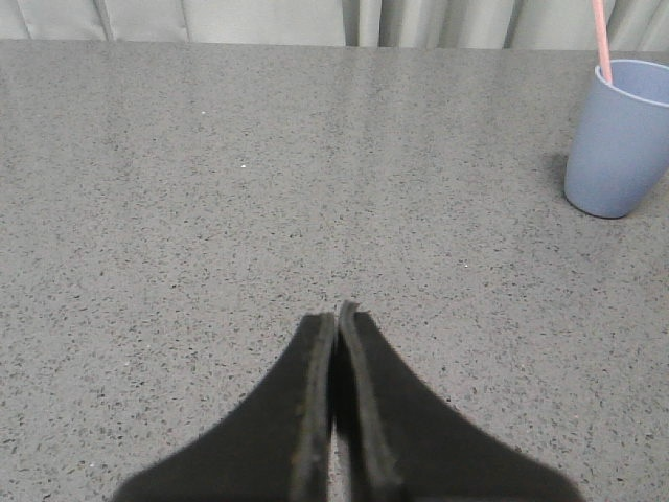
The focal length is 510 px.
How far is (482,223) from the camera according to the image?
0.40 metres

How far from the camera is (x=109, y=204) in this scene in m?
0.39

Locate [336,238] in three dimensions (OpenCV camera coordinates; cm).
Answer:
(0.0, 0.8, 37.4)

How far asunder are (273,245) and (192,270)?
0.190 feet

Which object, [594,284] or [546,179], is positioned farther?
[546,179]

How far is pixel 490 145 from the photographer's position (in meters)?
0.49

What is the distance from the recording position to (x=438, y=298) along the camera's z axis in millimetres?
336

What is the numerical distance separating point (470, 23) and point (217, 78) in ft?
1.14

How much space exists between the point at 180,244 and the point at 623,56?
0.64 metres

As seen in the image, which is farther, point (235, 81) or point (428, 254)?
point (235, 81)

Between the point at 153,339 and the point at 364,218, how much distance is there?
0.18m

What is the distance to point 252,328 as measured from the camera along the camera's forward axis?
307 mm

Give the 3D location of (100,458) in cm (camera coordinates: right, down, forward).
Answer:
(-11.1, 10.9, 24.4)

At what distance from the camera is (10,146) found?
43.8cm

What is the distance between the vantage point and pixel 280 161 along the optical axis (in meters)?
0.45

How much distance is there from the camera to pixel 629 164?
369 millimetres

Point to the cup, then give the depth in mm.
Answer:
[617, 137], 364 mm

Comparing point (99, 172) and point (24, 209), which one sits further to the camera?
point (99, 172)
